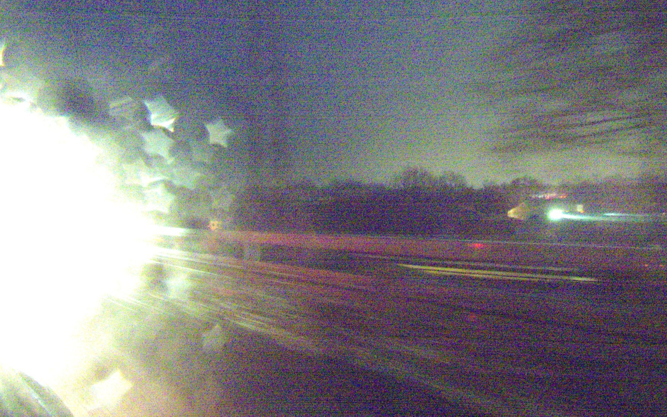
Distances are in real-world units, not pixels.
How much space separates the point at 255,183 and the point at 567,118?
49.2 feet

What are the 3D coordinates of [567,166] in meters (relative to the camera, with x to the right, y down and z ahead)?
(4.76, -0.84, 7.46)

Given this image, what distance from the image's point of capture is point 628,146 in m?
8.45

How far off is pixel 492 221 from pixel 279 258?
223 ft

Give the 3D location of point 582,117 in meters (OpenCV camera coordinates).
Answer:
(4.46, -1.58, 6.57)

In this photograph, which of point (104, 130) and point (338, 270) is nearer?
point (338, 270)

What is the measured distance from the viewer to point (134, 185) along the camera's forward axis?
31.1 metres

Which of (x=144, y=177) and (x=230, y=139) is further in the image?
(x=144, y=177)

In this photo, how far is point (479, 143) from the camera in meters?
9.72

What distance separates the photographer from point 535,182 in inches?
360

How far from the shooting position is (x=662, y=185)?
870 cm

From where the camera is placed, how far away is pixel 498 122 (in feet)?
25.6

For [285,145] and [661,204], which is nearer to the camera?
[661,204]

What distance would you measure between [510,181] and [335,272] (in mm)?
7832

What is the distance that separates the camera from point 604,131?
796 cm

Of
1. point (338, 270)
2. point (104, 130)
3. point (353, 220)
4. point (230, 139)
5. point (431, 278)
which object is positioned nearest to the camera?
point (230, 139)

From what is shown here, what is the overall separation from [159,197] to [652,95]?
112ft

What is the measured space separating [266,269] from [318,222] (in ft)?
189

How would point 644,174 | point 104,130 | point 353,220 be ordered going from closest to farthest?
point 644,174 < point 104,130 < point 353,220

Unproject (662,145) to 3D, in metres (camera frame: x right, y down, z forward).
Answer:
(7.79, -1.45, 8.74)

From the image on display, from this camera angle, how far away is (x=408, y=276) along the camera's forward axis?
1637 cm

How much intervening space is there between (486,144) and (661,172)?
388 cm

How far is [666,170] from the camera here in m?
8.60
